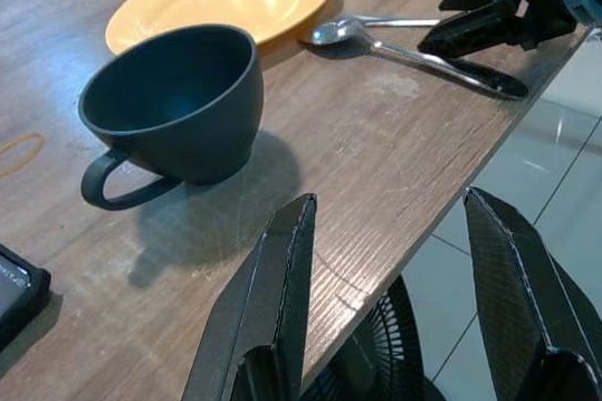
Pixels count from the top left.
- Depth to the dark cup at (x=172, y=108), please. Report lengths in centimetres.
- It's 27.5 centimetres away.
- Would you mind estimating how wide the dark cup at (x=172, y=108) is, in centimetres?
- Approximately 8.3 centimetres.
